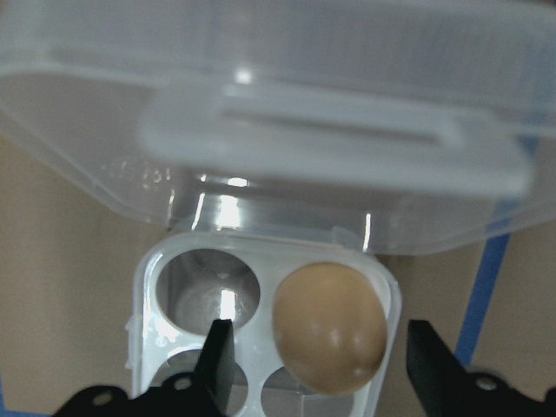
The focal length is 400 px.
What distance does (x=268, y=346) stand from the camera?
16.6 centimetres

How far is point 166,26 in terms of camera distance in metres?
0.15

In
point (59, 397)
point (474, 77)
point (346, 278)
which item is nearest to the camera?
point (346, 278)

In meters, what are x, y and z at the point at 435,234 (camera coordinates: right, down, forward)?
(0.070, 0.011, 0.182)

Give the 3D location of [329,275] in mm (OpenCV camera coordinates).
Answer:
(17, 24, 142)

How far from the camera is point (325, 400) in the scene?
0.18m

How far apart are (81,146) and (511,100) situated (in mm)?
179

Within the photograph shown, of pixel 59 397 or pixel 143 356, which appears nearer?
pixel 143 356

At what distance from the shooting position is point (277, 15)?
6.01 inches

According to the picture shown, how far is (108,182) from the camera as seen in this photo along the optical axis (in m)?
0.17

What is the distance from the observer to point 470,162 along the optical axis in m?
0.17

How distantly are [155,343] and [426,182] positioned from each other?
13.4cm

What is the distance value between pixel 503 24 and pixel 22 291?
0.24 m

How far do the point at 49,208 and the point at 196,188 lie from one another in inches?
2.61

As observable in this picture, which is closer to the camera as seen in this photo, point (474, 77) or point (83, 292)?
point (474, 77)

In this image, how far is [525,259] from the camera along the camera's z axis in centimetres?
18.7

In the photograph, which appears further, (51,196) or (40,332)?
(40,332)

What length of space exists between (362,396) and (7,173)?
18.3 centimetres

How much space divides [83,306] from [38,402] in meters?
0.07

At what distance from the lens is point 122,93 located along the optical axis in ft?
0.53

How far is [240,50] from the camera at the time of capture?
0.517 feet

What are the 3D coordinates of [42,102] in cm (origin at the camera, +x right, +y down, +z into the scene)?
(-9.7, -4.3, 16.3)

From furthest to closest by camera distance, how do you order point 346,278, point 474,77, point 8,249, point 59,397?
1. point 59,397
2. point 8,249
3. point 474,77
4. point 346,278
